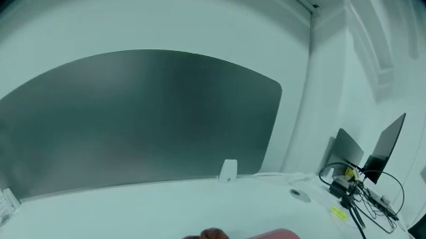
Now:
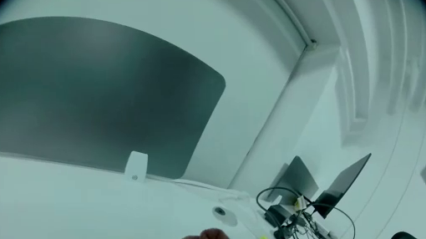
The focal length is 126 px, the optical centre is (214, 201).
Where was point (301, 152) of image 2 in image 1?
[342, 123]
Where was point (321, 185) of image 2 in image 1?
[365, 149]
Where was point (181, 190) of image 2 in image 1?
[258, 181]
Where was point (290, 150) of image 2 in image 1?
[333, 124]
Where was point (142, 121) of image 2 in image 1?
[231, 133]
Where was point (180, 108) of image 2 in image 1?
[256, 117]
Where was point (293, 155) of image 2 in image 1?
[337, 128]
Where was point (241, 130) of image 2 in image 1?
[282, 115]
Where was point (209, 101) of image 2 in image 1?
[274, 106]
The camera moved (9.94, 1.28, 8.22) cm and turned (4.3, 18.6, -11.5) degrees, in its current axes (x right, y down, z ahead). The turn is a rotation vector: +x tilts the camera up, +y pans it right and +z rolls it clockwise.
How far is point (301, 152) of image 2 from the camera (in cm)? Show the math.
Match in image 1: (342, 123)
Lens distortion: too large to triangulate
Depth by eye ≈ 55.9 cm
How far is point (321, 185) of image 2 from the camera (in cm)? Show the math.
Match in image 1: (365, 149)
Lens distortion: too large to triangulate
Depth by eye ≈ 112.9 cm
